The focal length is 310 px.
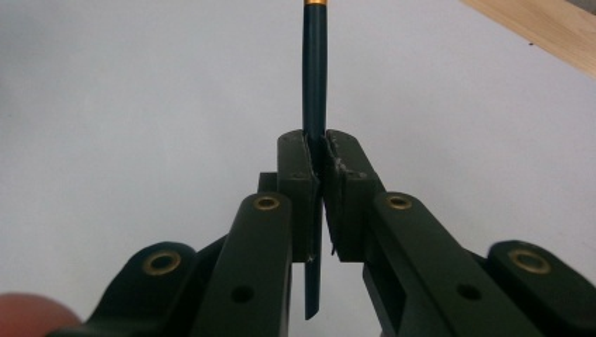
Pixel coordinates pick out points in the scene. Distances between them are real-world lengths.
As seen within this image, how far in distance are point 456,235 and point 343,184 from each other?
0.426ft

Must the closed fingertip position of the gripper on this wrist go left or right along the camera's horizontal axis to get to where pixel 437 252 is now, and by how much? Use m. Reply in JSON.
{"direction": "right", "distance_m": 0.019}

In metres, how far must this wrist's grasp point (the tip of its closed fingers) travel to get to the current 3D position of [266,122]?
0.117

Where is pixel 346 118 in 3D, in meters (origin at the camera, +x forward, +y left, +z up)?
(0.217, -0.035, 0.035)

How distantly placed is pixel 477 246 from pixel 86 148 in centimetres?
26.3

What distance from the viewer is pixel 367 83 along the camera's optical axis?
229 millimetres

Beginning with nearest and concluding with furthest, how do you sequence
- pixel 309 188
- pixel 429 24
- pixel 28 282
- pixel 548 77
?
pixel 309 188, pixel 28 282, pixel 548 77, pixel 429 24

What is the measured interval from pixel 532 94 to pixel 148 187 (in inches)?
10.87

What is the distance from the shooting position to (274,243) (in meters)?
0.062

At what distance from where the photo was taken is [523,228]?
17.8 centimetres

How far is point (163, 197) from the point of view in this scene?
197 mm

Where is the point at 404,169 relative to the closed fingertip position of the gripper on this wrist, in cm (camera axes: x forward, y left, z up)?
(8.6, -6.0, 0.6)

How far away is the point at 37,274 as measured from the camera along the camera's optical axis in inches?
7.05

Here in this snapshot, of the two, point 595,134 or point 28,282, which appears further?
point 595,134

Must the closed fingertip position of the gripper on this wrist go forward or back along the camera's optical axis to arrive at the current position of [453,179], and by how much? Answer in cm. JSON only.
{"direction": "forward", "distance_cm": 8.1}

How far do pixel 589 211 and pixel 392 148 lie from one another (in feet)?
0.389

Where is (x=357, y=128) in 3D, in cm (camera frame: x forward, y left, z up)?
(21.3, -4.2, 2.8)

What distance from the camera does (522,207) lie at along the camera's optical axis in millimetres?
183

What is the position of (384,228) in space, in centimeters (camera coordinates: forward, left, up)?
(7.0, -2.0, -1.4)

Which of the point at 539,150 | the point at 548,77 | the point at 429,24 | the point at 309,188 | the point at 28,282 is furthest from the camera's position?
the point at 429,24

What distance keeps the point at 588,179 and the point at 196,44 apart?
29.5 centimetres

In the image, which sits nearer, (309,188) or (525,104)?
(309,188)

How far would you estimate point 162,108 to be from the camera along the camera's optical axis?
227 mm

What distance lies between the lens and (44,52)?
258 mm

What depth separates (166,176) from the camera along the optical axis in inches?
8.00

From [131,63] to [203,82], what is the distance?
6.7 cm

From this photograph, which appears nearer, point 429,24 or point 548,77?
point 548,77
